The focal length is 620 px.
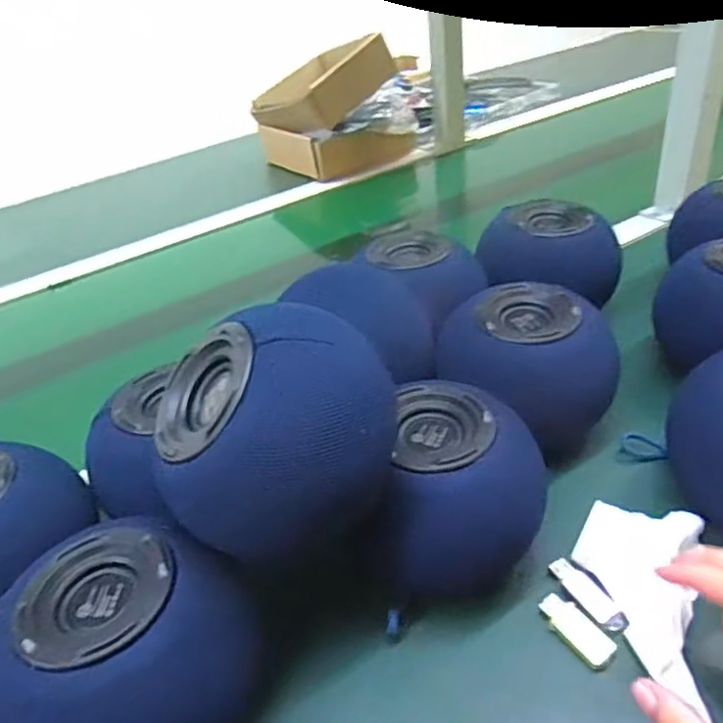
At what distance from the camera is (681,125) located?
71.9 centimetres

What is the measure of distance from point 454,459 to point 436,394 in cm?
5.4

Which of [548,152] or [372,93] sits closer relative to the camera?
[372,93]

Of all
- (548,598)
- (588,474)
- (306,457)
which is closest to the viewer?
(306,457)

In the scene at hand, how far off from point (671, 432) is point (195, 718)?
0.342 meters

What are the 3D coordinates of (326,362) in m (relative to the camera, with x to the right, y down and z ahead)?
(-0.018, 0.001, 0.320)

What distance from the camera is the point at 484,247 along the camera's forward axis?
60.3cm

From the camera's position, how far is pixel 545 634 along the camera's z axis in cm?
35.8

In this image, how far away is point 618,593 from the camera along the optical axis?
364 millimetres

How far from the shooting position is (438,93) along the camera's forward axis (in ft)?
3.445

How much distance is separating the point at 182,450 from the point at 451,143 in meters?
0.930

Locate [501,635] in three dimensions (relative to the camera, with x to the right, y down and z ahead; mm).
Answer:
(82, 161, 363)

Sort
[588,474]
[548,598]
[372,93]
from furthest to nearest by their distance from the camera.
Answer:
[372,93] > [588,474] > [548,598]

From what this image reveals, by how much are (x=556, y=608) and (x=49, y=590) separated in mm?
274

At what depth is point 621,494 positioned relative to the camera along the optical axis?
44.5 centimetres

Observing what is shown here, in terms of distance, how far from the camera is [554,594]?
36.9 centimetres

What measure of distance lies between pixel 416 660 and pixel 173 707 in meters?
0.136

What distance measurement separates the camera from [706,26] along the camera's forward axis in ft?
2.138

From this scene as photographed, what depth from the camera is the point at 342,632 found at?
356 millimetres

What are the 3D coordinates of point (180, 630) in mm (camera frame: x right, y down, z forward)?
(-87, 129, 298)

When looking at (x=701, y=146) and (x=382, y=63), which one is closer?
(x=701, y=146)

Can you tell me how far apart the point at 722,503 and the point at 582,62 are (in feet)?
5.474

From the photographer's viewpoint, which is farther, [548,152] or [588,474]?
[548,152]
